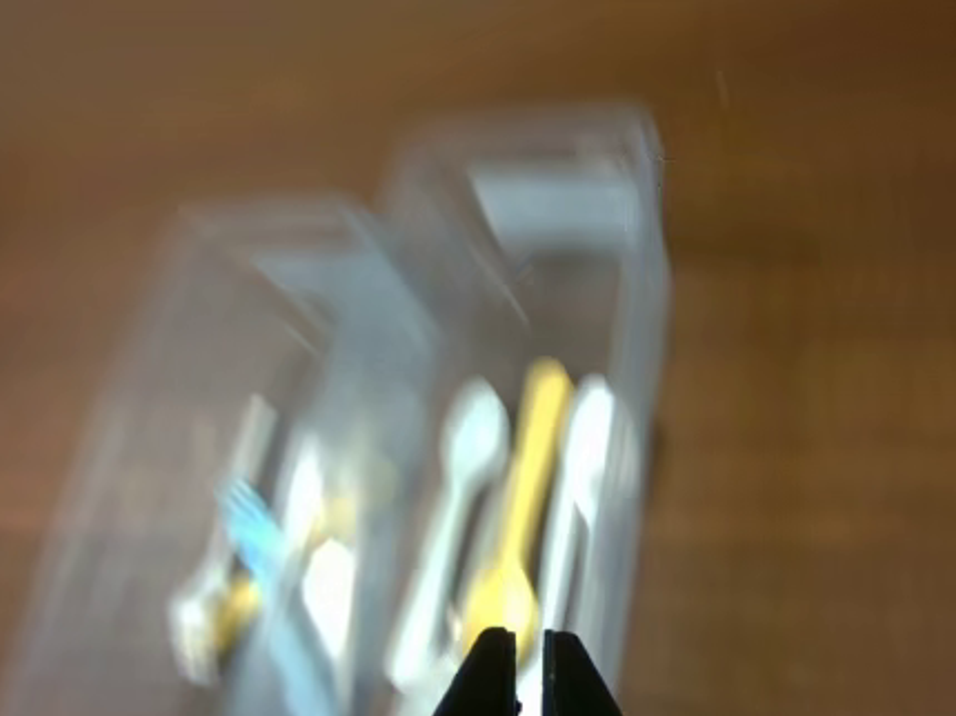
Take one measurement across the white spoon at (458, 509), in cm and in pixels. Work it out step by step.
Physical span ≈ 16.1 cm
Edges: (415, 684), (489, 388)
Span in pixels = √((489 − 415)² + (684 − 388)²) = 305 px
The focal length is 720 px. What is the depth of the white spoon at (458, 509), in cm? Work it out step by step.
Distance = focal length × physical span / span in pixels = 720 × 16.1 / 305 = 38.0 cm
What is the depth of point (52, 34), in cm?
57.2
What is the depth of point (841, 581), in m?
0.32
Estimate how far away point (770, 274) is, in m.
0.39
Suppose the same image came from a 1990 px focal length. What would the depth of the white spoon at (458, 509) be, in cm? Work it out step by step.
Distance = focal length × physical span / span in pixels = 1990 × 16.1 / 305 = 105.0 cm
